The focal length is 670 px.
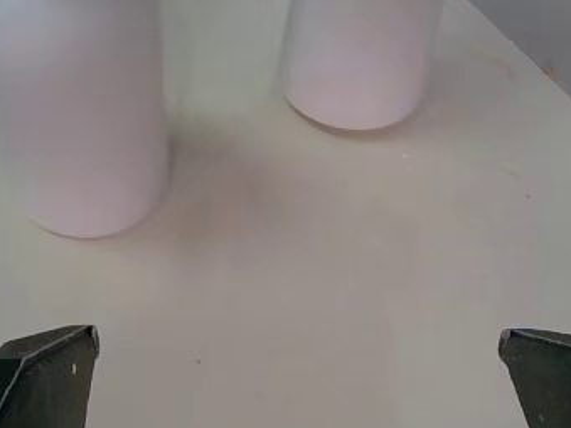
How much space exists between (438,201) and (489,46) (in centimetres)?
13.9

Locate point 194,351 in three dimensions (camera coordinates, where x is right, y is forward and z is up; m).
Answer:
(-0.038, 0.272, -0.057)

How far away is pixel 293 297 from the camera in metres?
0.296

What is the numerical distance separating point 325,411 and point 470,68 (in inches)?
9.68

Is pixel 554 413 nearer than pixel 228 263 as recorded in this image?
Yes

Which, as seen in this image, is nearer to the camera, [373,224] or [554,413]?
[554,413]

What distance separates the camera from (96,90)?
0.241m

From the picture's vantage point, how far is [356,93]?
1.134 feet

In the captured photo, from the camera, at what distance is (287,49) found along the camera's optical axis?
35.4 centimetres

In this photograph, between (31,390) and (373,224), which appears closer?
(31,390)

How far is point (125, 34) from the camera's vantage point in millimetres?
236

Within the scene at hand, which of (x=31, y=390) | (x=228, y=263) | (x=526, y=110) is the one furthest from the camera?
(x=526, y=110)

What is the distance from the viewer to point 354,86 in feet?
1.123

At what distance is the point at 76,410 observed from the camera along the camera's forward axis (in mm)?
92

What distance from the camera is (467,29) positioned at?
438 mm

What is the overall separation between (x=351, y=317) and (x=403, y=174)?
9.5 cm

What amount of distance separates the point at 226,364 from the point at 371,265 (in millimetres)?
86

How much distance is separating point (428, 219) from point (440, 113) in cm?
7.9

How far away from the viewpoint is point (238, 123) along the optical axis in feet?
1.186

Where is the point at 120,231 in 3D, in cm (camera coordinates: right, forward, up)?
(-7.6, 30.4, -0.8)

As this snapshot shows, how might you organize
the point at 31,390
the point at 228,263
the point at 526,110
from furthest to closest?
the point at 526,110
the point at 228,263
the point at 31,390

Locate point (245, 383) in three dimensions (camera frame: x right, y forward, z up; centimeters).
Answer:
(-1.6, 26.5, -6.9)

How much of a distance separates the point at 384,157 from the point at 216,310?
0.429 ft
